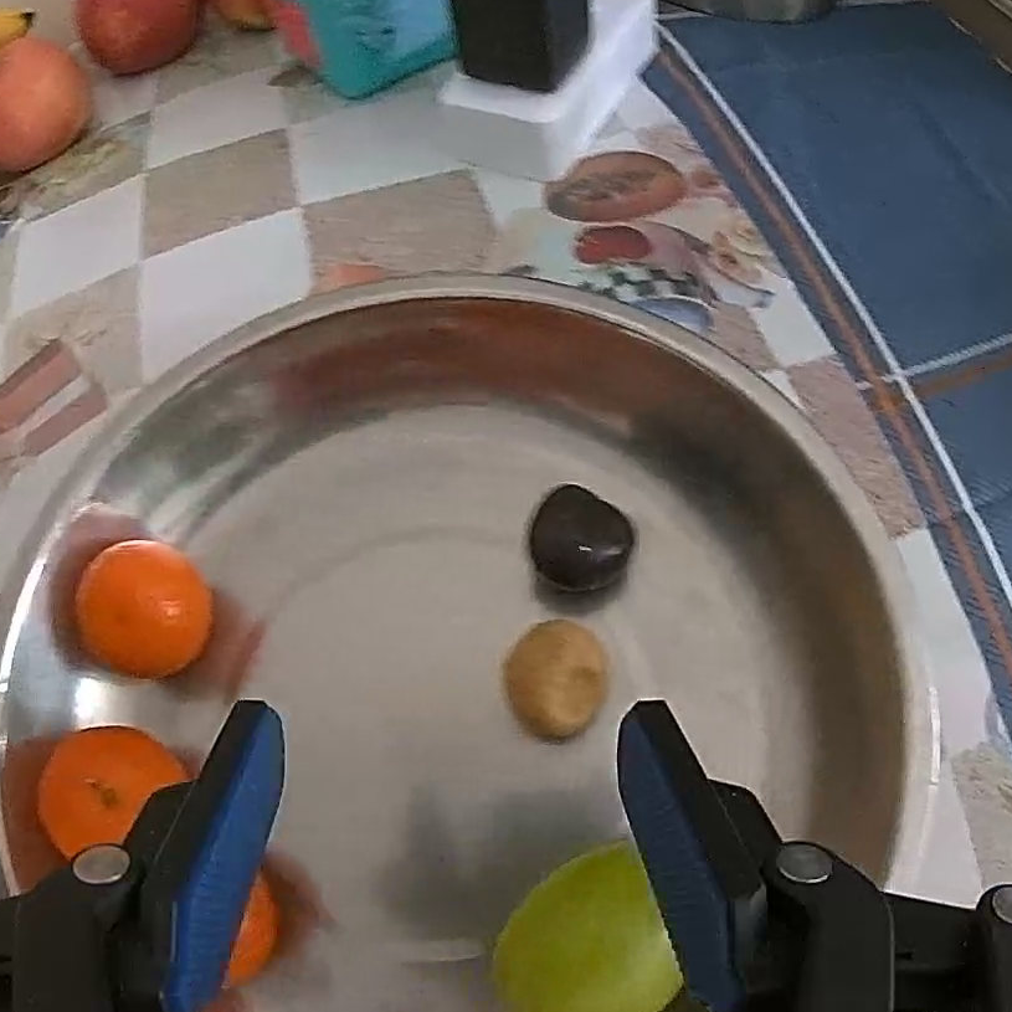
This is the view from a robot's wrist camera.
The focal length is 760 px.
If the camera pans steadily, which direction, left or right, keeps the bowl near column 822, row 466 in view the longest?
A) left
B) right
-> B) right
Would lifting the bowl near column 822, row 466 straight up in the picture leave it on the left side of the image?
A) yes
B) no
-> B) no
